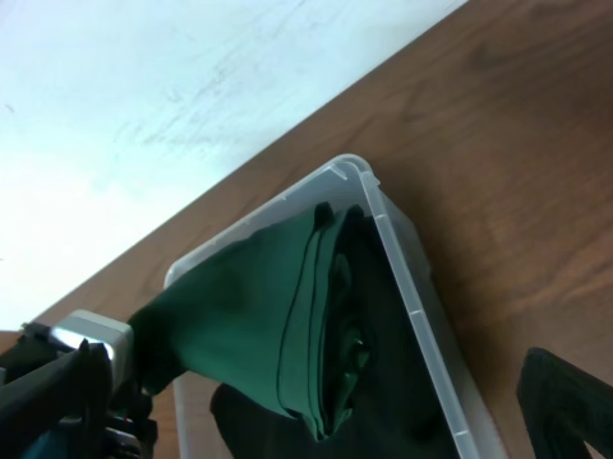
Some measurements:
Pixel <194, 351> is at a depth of 314mm.
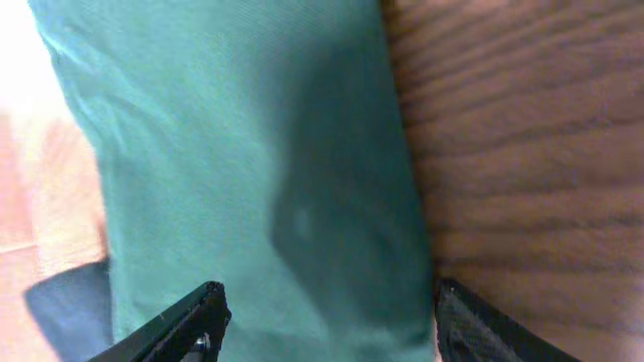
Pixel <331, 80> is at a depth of 96mm.
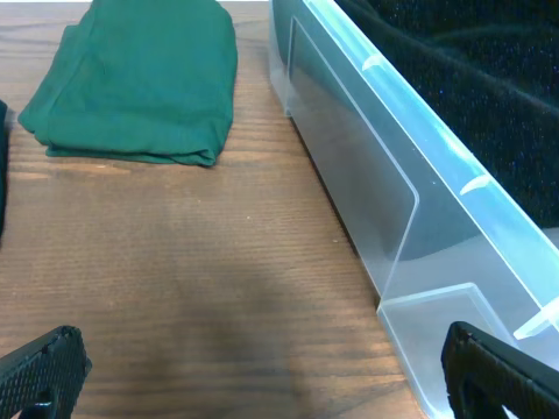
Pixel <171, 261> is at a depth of 247mm.
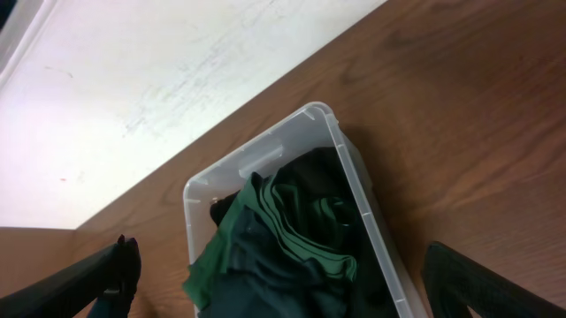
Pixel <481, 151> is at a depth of 349mm.
